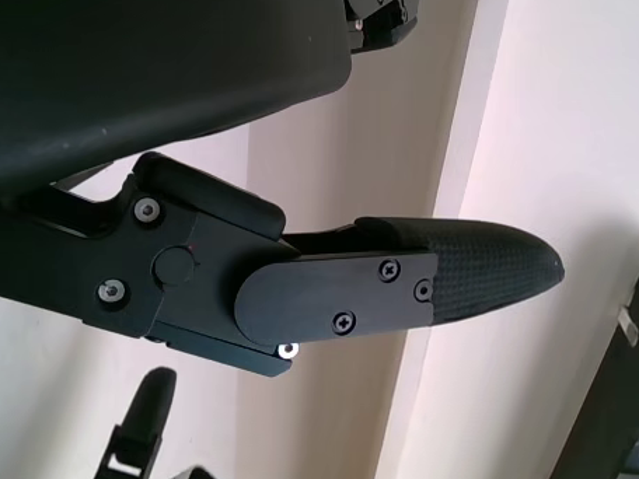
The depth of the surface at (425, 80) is 0.256 m.
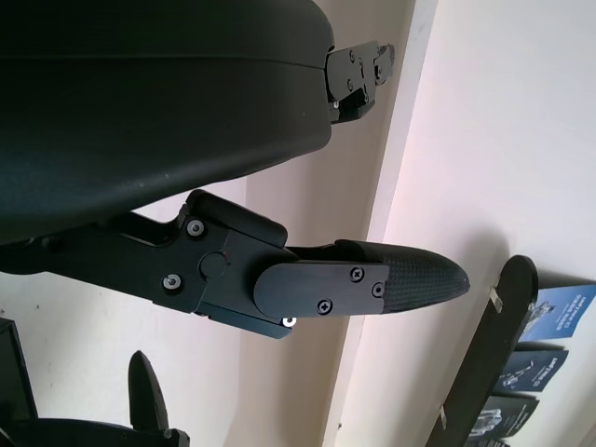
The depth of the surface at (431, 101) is 0.250 m.
